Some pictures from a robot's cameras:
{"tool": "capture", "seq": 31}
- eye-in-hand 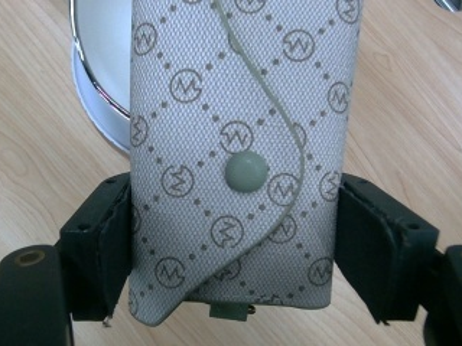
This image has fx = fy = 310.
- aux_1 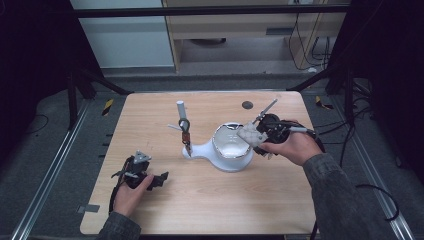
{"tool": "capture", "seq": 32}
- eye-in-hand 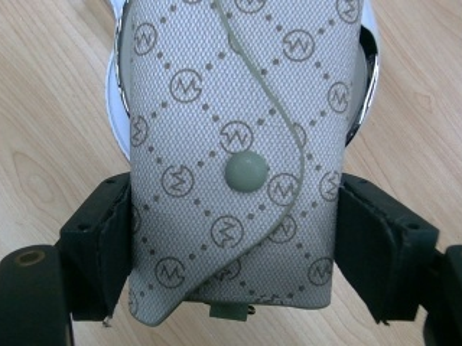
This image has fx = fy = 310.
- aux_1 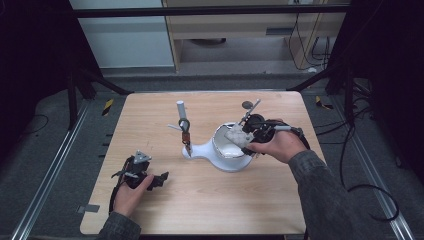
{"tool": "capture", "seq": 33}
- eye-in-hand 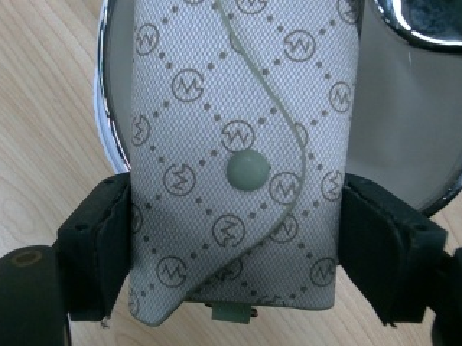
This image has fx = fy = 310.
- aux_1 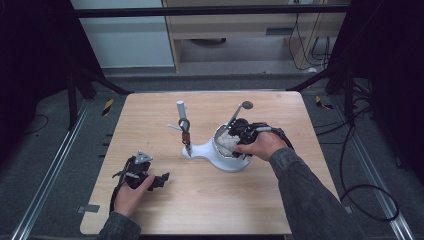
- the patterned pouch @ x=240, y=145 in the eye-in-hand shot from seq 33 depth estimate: 0.079 m
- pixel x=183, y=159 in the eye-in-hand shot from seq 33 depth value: 0.080 m
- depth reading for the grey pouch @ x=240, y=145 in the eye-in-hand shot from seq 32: 0.079 m
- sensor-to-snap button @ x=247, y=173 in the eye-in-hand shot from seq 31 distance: 0.078 m
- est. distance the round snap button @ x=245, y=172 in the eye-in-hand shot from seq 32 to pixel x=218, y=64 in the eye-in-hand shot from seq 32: 0.027 m
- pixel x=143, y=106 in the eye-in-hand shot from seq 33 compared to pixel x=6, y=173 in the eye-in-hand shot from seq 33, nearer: pixel x=143, y=106 in the eye-in-hand shot from seq 33
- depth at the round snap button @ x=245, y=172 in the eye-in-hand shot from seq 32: 0.078 m
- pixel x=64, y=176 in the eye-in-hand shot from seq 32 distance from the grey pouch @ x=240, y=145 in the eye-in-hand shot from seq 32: 0.187 m
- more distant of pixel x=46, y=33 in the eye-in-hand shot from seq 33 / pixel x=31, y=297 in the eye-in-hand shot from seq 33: pixel x=46, y=33 in the eye-in-hand shot from seq 33
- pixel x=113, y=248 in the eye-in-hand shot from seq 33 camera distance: 0.073 m
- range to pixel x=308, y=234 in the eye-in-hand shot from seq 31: 0.084 m
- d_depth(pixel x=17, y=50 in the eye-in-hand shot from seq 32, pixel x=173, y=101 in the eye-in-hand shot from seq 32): 0.142 m
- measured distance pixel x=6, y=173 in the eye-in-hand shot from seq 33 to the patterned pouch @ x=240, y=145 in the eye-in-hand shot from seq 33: 0.165 m
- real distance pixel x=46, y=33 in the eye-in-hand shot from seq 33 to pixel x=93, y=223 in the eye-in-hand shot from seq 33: 0.163 m
